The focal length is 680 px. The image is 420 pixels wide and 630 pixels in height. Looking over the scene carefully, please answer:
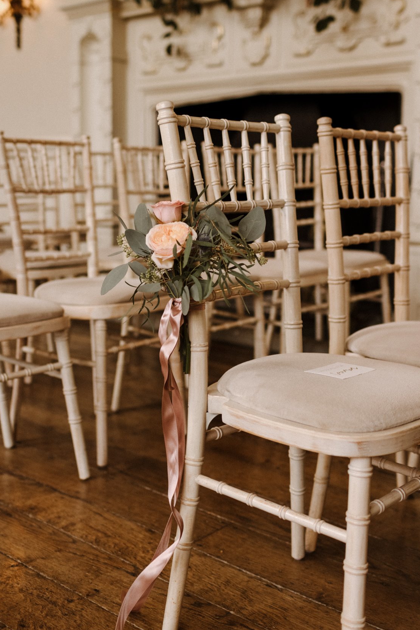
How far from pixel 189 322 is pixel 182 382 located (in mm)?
716

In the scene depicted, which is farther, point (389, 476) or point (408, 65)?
point (408, 65)

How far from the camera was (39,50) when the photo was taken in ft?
16.2

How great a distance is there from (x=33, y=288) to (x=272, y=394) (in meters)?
2.13

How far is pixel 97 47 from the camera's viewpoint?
14.6 feet

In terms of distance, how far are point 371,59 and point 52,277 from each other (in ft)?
6.35

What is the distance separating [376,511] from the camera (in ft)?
3.48

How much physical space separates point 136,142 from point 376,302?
1.89 metres

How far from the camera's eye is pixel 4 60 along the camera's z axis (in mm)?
5235

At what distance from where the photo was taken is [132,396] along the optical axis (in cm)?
277

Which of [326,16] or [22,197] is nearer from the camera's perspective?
[326,16]

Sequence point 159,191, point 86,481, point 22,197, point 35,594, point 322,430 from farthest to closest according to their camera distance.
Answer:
point 22,197, point 159,191, point 86,481, point 35,594, point 322,430

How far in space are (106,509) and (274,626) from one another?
24.8 inches

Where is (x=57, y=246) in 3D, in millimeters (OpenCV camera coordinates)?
(-910, -411, 4039)

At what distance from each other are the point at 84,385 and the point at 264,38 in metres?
2.18

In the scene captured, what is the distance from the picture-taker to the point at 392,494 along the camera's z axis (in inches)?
43.4

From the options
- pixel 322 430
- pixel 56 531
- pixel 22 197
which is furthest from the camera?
pixel 22 197

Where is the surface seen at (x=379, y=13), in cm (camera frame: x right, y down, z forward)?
(83, -149, 334)

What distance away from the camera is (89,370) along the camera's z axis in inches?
125

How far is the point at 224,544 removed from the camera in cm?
159

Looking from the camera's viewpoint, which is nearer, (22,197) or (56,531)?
(56,531)

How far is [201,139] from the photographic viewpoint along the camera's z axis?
3.81 meters

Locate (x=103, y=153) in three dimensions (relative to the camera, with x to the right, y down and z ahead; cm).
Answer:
(-50, -77, 320)
